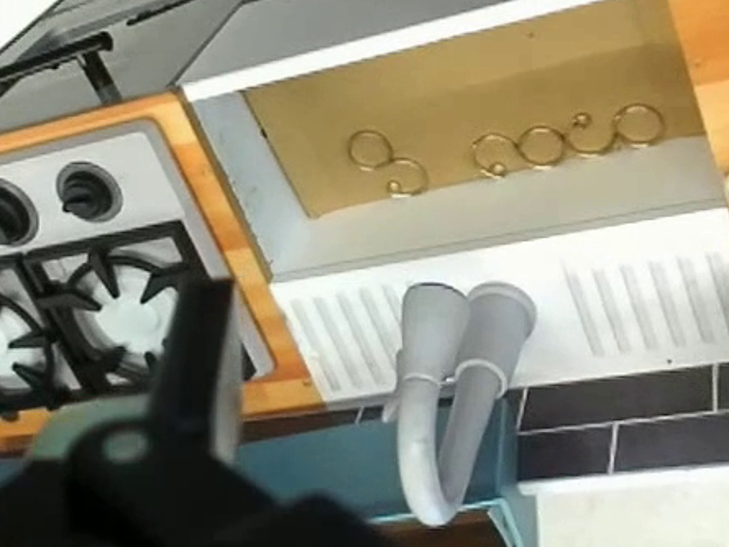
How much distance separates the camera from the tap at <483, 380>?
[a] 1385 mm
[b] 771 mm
b
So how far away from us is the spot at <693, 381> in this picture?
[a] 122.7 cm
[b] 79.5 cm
b
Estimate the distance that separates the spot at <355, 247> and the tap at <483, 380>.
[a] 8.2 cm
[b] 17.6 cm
b
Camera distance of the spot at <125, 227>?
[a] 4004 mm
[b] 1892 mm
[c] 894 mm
c
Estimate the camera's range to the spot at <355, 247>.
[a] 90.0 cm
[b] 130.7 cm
a
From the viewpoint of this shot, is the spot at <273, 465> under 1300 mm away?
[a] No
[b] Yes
b
